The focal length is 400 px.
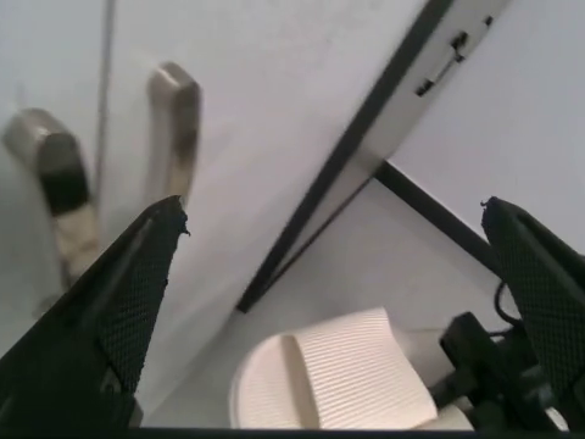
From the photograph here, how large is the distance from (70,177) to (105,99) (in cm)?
2.8

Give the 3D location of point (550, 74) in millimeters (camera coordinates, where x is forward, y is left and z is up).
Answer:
(1109, -743, 416)

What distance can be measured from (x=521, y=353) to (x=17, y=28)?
0.302 metres

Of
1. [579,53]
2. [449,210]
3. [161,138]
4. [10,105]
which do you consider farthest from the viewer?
[449,210]

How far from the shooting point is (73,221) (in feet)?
0.461

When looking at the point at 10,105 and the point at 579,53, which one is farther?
the point at 579,53

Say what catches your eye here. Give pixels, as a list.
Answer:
- handles (178, 122)

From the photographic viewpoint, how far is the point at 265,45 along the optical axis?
0.213 meters

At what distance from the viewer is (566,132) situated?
45.65 inches

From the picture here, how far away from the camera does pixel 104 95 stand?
0.131m

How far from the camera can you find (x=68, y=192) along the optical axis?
131mm

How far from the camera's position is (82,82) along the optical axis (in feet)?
0.390

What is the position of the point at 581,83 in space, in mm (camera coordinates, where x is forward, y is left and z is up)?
(1084, -819, 385)

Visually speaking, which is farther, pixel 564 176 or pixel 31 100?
pixel 564 176

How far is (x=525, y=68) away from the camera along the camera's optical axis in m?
1.127

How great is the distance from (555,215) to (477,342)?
4.123 feet

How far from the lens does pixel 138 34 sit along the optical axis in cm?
13.0

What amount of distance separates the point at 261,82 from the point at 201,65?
67mm
